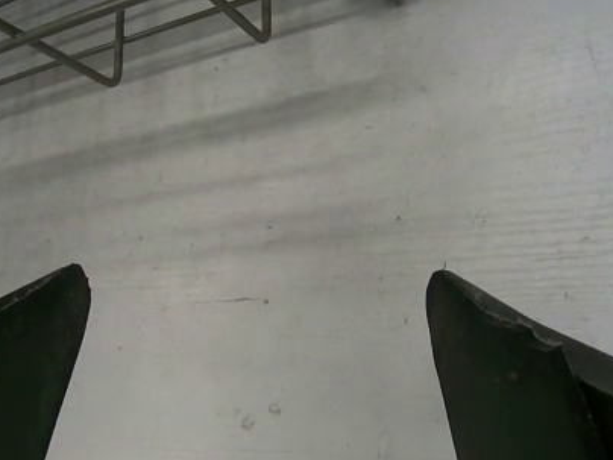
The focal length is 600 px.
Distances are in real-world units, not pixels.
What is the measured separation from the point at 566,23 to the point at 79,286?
215 millimetres

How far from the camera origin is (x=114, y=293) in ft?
1.05

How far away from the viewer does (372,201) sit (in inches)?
10.49

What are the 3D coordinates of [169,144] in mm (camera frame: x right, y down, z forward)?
(-75, -47, 322)

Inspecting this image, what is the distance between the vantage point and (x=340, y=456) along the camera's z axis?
253 mm

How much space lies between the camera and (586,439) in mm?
77

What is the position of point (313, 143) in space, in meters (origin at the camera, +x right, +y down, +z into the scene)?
(0.003, -0.041, 0.284)

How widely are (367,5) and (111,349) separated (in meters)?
0.22

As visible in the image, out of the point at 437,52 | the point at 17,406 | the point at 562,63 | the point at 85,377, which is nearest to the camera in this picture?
the point at 17,406

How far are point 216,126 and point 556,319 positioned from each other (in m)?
0.19

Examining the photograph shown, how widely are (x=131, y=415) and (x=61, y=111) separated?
191 mm

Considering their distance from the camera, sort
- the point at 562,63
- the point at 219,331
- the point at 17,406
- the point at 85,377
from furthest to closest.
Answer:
the point at 85,377
the point at 219,331
the point at 562,63
the point at 17,406

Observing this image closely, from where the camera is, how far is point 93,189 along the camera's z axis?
1.117 feet

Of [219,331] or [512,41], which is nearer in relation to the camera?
[512,41]

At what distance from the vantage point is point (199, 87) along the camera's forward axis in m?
0.32

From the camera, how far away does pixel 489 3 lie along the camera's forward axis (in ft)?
0.85

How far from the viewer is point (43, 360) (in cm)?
12.0

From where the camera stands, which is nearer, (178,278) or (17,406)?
(17,406)

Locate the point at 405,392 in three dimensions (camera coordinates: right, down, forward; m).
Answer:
(0.040, 0.066, 0.246)

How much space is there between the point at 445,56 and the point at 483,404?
18.8 centimetres

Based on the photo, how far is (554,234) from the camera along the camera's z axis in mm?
232

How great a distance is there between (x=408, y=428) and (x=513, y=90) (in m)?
0.14

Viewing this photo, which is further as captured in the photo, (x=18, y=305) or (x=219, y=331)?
(x=219, y=331)
